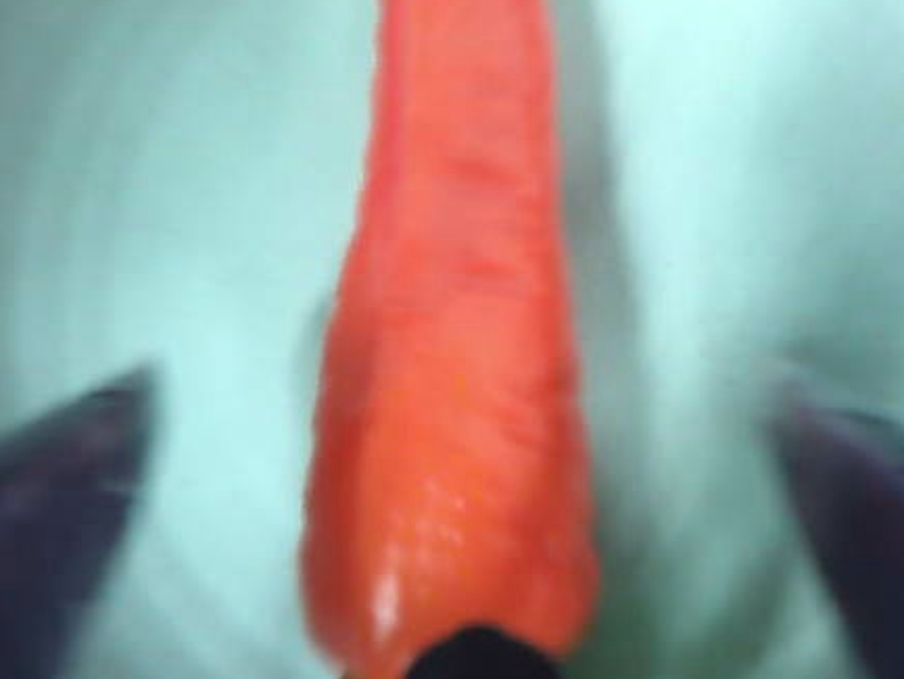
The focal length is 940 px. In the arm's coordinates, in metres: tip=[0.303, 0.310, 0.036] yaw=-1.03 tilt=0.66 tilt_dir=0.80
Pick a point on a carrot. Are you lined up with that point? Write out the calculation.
Carrot: at (449, 312)
Spot straight below the gripper: (464, 385)
Gap right in the image ≈ 0.000 m
Gap up in the image ≈ 0.008 m
Image right, in the arm's axes = (cos(yaw), sin(yaw)) = (cos(-1.03), sin(-1.03)) = (0.515, -0.857)
Image up, in the arm's axes = (-sin(yaw), cos(yaw)) = (0.857, 0.515)
Move = gap right · image right + gap up · image up = 0.000 · (0.515, -0.857) + 0.008 · (0.857, 0.515) = (0.007, 0.004) m
Target = tip + move = (0.303, 0.310) + (0.007, 0.004) = (0.310, 0.314) m
Distance to move = √(0.007² + 0.004²) = 0.008 m
Lined up (within 0.02 m)? 0.008 < 0.02, so yes
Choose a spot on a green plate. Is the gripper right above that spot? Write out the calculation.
Green plate: at (825, 124)
Spot straight below the gripper: (464, 385)
Gap right in the image ≈ 0.055 m
Gap up in the image ≈ 0.041 m
Image right, in the arm's axes = (cos(yaw), sin(yaw)) = (cos(-1.03), sin(-1.03)) = (0.515, -0.857)
Image up, in the arm's axes = (-sin(yaw), cos(yaw)) = (0.857, 0.515)
Move = gap right · image right + gap up · image up = 0.055 · (0.515, -0.857) + 0.041 · (0.857, 0.515) = (0.063, -0.026) m
Target = tip + move = (0.303, 0.310) + (0.063, -0.026) = (0.366, 0.284) m
Distance to move = √(0.063² + (-0.026)²) = 0.068 m
Lined up (within 0.02 m)? 0.068 ≥ 0.02, so no
